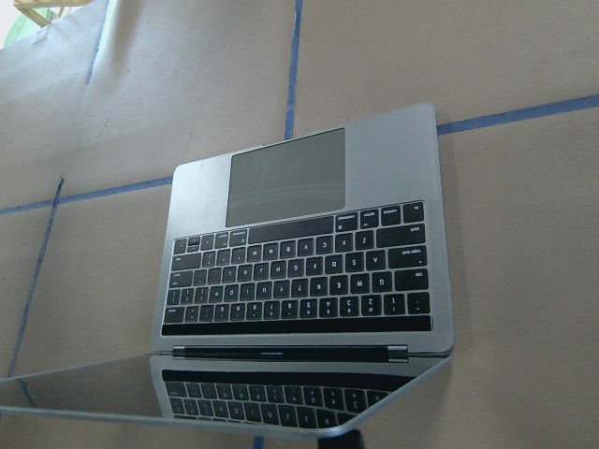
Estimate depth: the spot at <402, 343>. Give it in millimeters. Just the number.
328
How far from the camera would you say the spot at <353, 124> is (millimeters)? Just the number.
416
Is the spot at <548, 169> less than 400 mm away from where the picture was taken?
Yes
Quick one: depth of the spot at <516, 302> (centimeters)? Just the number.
30.8
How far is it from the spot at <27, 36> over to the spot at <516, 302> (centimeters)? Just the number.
102.7
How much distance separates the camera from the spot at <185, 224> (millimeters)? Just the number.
481
